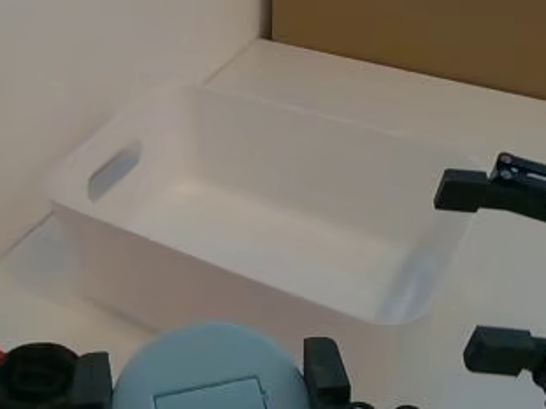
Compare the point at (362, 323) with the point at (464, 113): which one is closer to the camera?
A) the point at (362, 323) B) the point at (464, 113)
A
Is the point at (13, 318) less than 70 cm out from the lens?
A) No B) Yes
B
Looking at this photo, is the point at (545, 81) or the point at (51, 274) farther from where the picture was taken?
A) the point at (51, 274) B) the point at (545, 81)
B
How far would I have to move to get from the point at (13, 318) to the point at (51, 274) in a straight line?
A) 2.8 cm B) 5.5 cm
B
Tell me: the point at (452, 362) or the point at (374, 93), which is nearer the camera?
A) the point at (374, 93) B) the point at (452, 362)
B
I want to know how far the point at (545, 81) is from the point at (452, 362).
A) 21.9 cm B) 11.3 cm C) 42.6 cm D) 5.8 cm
C
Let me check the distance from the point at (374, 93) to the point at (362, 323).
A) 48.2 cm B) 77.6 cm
A
